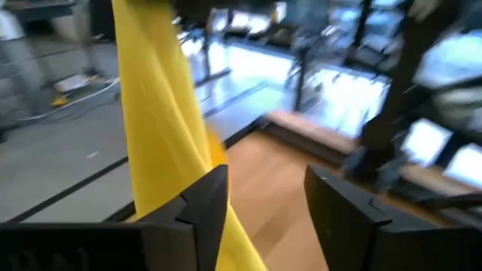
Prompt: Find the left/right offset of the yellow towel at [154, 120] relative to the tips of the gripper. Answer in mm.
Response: 61 millimeters left

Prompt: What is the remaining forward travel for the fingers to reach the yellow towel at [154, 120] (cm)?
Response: about 3.9 centimeters

